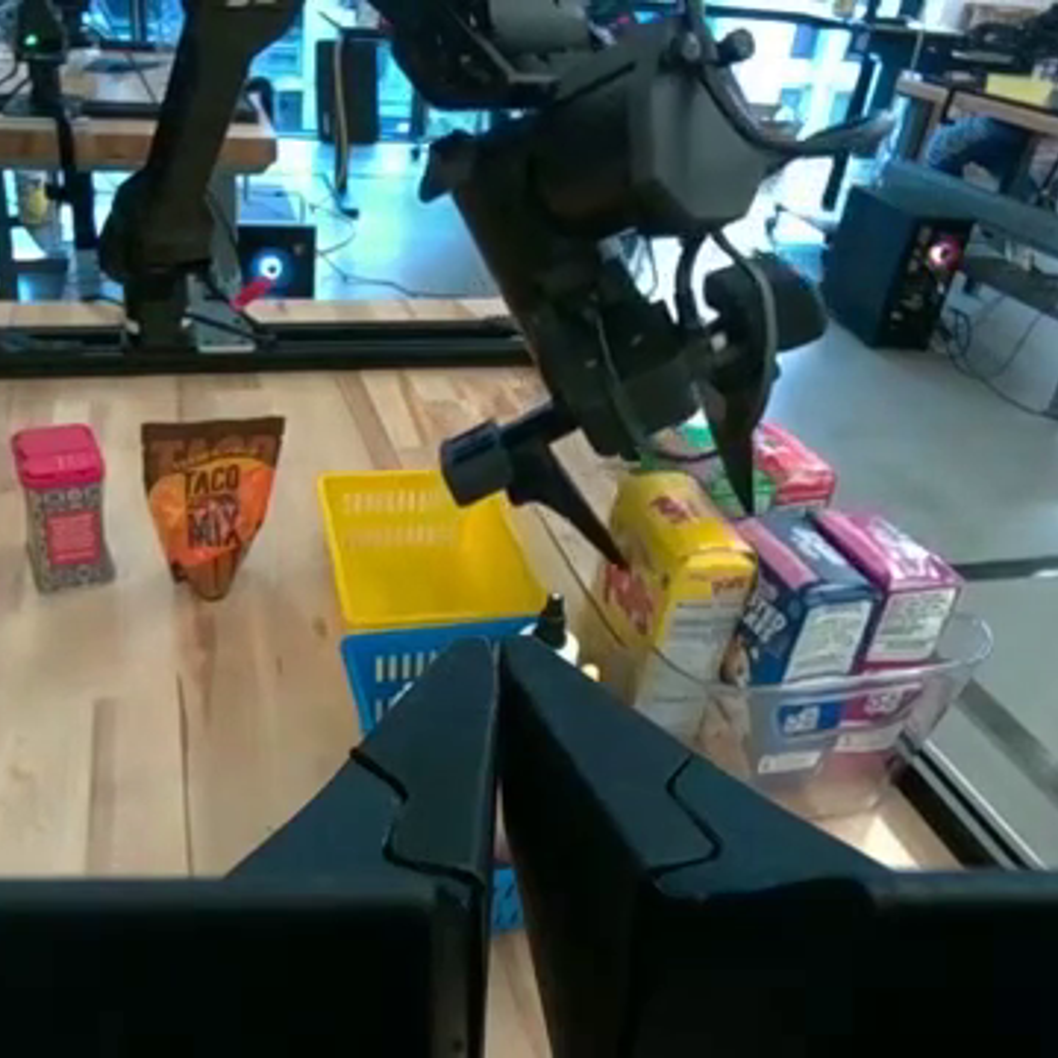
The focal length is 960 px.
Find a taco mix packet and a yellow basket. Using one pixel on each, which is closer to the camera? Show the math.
Taco mix packet: at (210, 459), depth ≈ 54.5 cm
Yellow basket: at (424, 553), depth ≈ 63.0 cm
Compare the depths: 54.5 < 63.0
Closer: taco mix packet
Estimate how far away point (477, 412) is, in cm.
83.2
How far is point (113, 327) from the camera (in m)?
0.884
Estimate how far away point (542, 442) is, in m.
0.451
